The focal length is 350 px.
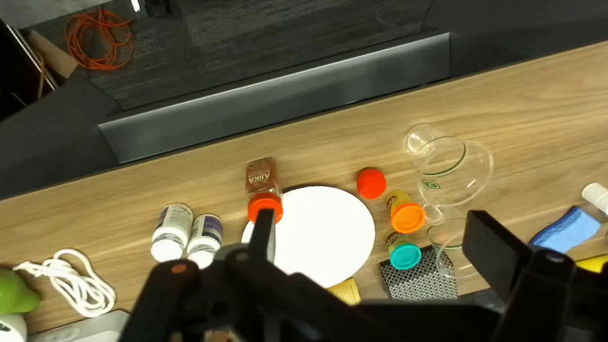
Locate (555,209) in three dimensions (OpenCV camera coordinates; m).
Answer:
(0.450, 0.068, 0.635)

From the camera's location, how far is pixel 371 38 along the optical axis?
59.64 inches

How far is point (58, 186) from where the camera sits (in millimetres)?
493

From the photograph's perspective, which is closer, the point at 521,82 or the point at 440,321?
the point at 440,321

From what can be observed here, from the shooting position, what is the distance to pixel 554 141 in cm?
56.3

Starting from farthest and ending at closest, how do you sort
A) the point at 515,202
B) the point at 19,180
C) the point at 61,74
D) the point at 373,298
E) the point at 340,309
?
the point at 61,74, the point at 19,180, the point at 373,298, the point at 515,202, the point at 340,309

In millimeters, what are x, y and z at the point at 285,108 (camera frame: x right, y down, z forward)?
(-73, -248, 1398)

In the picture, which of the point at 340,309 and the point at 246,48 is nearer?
the point at 340,309

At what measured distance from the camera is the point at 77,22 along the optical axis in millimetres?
1344

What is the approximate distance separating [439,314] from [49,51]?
1709mm

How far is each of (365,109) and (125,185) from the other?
35.8 cm

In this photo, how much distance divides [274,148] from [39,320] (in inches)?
20.16

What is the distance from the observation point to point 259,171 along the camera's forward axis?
480 millimetres

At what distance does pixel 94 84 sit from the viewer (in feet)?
4.81

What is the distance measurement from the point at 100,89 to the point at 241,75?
0.58 meters

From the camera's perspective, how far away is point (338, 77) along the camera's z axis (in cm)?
137.0

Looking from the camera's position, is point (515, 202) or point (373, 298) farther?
point (373, 298)

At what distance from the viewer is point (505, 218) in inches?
24.90

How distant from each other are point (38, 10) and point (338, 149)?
419 millimetres

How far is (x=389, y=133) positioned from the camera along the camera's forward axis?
0.52 meters

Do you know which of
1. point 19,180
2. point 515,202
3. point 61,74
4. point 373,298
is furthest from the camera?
point 61,74

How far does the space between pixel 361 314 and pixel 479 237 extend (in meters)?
0.09

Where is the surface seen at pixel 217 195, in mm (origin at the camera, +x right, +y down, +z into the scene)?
(-129, 37, 533)
